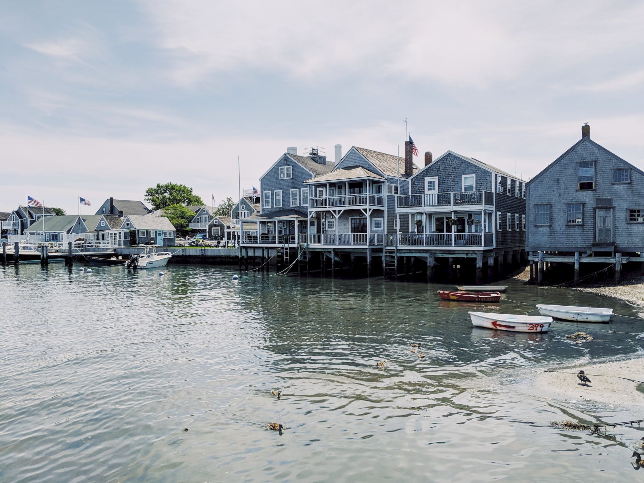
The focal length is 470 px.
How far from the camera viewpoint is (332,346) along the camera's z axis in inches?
725

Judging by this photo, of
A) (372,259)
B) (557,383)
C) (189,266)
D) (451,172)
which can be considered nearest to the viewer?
(557,383)

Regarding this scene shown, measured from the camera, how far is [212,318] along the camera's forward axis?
81.9ft

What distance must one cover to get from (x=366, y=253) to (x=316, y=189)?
9047 mm

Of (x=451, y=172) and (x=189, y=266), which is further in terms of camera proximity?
(x=189, y=266)

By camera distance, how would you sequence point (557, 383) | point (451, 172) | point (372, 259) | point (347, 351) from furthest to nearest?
point (372, 259) → point (451, 172) → point (347, 351) → point (557, 383)

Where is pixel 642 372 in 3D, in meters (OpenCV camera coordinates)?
(9.66, 3.93, 14.12)

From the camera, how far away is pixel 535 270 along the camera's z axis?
3744 cm

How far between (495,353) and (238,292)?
73.0ft

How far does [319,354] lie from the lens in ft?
56.6

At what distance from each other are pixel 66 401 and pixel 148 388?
2.16 metres

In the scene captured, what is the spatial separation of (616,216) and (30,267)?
68120 millimetres

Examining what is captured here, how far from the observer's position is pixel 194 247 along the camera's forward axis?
7412 centimetres

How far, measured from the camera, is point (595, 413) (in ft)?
37.2

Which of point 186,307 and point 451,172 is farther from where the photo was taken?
point 451,172

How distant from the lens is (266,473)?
9.23m

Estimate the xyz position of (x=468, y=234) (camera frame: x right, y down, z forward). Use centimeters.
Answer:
(1143, -54, 3656)

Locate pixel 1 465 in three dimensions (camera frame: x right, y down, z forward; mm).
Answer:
(-6641, 4651, 9727)

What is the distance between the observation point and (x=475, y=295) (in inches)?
1115

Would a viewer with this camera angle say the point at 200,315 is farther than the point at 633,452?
Yes

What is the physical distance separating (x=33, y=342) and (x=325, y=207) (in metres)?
29.3

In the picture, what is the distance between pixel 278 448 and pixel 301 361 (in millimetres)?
6307

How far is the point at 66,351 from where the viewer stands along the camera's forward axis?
60.1 ft
